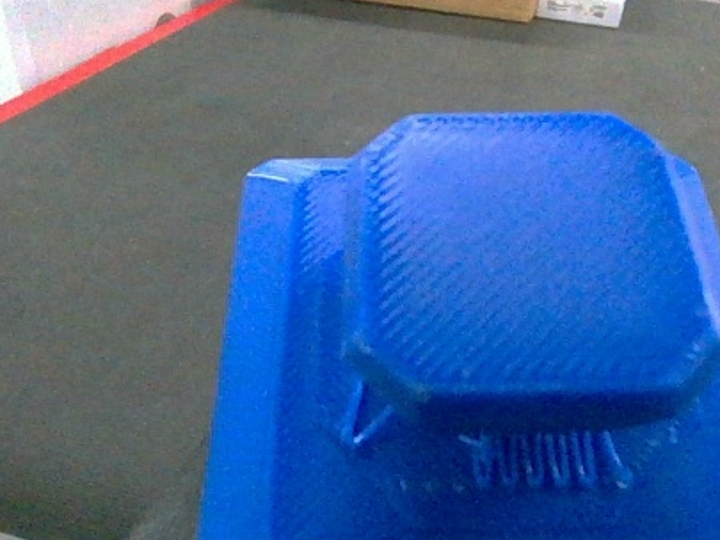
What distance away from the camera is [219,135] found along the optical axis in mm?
801

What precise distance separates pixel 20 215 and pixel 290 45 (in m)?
0.541

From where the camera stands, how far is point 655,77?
0.996 meters

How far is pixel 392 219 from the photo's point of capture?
0.219ft

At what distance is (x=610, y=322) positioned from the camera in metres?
0.060

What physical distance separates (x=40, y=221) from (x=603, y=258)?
65.9 centimetres

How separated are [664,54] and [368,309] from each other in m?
1.179

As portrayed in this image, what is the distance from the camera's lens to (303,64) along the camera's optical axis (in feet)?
3.256

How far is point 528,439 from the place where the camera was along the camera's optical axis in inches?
2.49

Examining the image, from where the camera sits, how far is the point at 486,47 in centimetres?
108.2

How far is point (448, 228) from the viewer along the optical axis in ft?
0.217

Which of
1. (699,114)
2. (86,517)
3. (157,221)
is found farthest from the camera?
(699,114)

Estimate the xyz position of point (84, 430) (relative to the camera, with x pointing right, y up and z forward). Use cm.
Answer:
(-16.7, -9.8, 44.9)

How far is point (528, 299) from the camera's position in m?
0.062

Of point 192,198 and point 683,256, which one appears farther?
point 192,198

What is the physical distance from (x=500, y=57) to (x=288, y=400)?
105.1 centimetres

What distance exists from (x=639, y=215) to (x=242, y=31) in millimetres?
1134

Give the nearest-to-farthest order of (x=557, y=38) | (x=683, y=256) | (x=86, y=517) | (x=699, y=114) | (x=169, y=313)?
(x=683, y=256) → (x=86, y=517) → (x=169, y=313) → (x=699, y=114) → (x=557, y=38)

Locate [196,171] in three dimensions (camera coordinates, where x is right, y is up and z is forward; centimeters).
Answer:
(-16.4, 10.0, 73.4)

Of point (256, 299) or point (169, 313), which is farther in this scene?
point (169, 313)

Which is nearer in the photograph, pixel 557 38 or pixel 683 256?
pixel 683 256

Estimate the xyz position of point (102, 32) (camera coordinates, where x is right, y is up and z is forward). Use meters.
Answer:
(-0.362, 0.336, 1.018)
